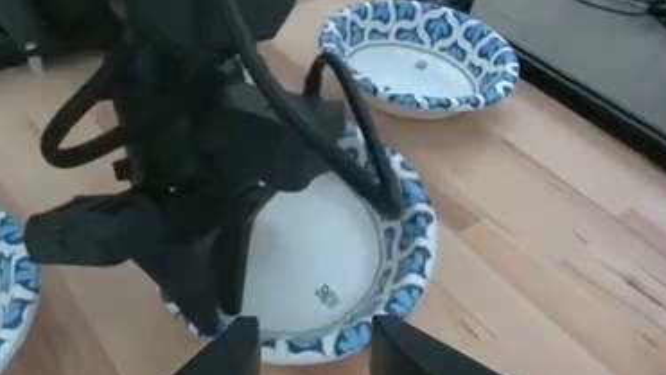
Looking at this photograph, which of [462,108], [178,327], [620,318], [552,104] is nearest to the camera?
[178,327]

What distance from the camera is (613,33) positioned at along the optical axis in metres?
2.772

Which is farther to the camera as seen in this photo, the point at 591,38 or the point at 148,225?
the point at 591,38

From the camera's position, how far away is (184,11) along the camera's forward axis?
0.660 ft

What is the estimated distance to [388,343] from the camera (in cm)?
9.2

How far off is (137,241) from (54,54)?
39.2 centimetres

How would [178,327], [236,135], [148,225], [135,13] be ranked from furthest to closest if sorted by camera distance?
1. [178,327]
2. [236,135]
3. [148,225]
4. [135,13]

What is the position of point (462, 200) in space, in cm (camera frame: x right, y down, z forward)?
(10.2, 1.1, 48.5)

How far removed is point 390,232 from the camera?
16.19 inches

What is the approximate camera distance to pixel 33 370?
31.5 cm

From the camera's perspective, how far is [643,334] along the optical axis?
0.413 m

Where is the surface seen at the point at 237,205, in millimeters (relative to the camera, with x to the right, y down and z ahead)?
(-51, 10, 306)

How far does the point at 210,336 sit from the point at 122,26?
0.167 metres

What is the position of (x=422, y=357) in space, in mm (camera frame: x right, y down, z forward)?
(13, 25, 85)

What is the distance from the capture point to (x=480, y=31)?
0.611 m

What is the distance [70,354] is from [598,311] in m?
0.354

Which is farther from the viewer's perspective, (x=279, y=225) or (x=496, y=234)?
(x=496, y=234)

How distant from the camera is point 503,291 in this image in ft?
1.384

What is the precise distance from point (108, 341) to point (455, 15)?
471 millimetres

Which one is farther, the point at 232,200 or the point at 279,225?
the point at 279,225

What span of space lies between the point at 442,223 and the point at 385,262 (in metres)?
0.085

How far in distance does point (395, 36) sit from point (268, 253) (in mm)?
321

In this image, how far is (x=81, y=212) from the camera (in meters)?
0.227
